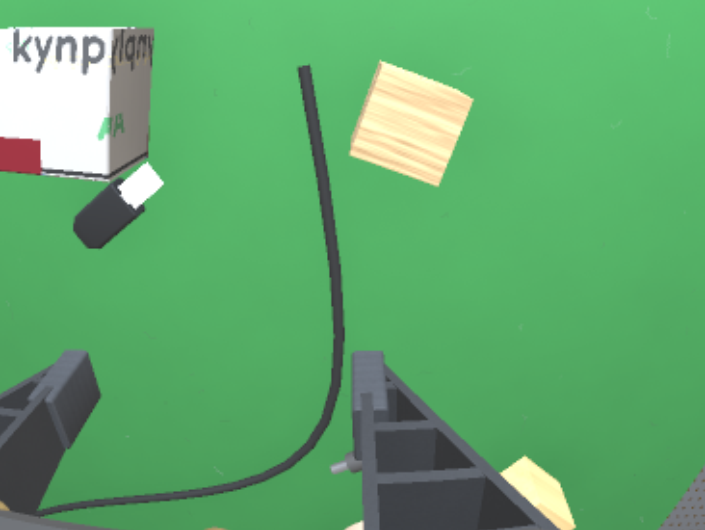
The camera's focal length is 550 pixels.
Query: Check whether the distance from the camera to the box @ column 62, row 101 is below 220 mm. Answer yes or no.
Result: Yes
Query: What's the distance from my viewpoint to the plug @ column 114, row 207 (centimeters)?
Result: Estimated at 21.2 cm.
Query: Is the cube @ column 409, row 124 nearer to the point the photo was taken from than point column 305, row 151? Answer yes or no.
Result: Yes
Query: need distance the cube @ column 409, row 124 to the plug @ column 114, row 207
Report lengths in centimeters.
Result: It comes to 12.5 cm.
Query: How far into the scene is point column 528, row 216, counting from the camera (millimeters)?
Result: Point column 528, row 216 sits about 222 mm away.
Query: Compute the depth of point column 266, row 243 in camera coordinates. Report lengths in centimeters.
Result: Estimated at 23.0 cm.
